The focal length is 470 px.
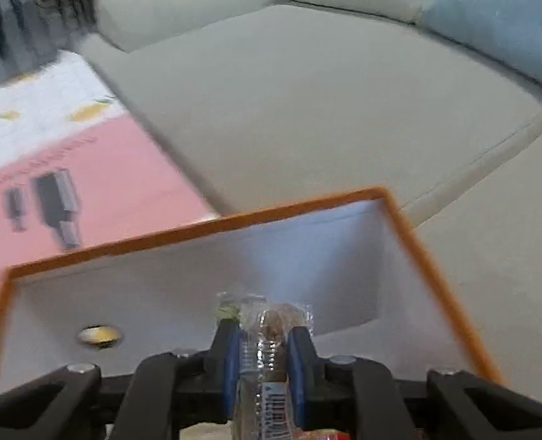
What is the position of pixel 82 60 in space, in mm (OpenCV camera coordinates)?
(-372, -315, 860)

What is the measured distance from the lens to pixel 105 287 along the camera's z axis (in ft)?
0.817

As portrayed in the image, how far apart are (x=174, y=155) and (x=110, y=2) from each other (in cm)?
66.6

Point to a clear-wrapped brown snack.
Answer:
[267,335]

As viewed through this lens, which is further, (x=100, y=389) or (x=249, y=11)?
(x=249, y=11)

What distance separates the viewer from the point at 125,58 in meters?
0.833

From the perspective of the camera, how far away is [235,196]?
1.459 ft

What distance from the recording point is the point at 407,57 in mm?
606

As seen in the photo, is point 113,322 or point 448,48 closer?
point 113,322

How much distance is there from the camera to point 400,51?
2.058ft

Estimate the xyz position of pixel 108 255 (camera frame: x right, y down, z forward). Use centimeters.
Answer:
(-8.3, 1.8, 23.7)

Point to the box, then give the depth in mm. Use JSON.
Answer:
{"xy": [197, 229], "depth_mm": 239}

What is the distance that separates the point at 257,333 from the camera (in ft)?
0.432

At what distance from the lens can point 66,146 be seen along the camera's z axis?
1.906 feet

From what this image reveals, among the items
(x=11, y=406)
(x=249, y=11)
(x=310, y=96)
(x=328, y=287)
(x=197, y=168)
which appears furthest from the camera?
(x=249, y=11)

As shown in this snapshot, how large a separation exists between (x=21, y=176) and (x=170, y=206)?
0.789 ft

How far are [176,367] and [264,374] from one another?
0.043 metres

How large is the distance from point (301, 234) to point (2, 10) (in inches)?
155.25

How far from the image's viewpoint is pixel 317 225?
0.249 metres
